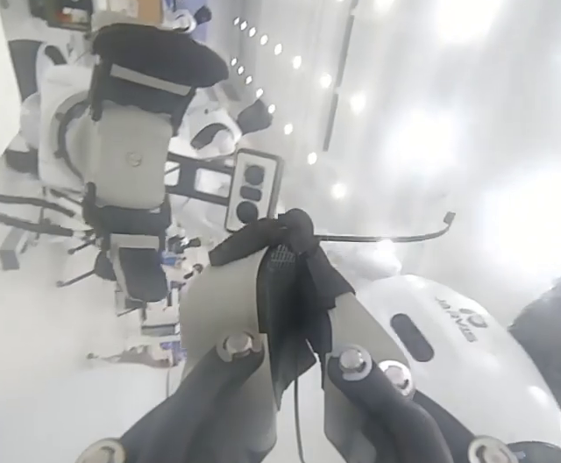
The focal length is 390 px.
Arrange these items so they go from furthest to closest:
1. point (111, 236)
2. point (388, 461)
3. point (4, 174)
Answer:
point (4, 174)
point (111, 236)
point (388, 461)

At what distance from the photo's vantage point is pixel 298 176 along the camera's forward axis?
671.4 cm

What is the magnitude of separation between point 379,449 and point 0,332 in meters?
2.357

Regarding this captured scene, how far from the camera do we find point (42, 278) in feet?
8.690

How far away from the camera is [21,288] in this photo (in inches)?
93.00

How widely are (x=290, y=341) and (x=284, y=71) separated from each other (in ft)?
23.523

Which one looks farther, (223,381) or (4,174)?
(4,174)

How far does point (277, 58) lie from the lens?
688.1 cm

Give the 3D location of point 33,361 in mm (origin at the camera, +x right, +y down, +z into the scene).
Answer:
(-1214, 659, 1978)

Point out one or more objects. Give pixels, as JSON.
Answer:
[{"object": "black zip tie", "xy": [379, 236]}]

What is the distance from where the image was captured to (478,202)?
9.841 ft

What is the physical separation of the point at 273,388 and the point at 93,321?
10.100 feet

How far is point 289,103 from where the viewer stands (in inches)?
267.19

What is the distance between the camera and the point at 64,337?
239.3 centimetres

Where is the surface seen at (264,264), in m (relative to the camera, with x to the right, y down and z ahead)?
(-0.005, 0.011, 0.120)

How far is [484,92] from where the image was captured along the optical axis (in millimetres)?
2973

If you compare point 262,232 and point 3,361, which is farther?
point 3,361

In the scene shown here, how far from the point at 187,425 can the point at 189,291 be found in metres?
0.049
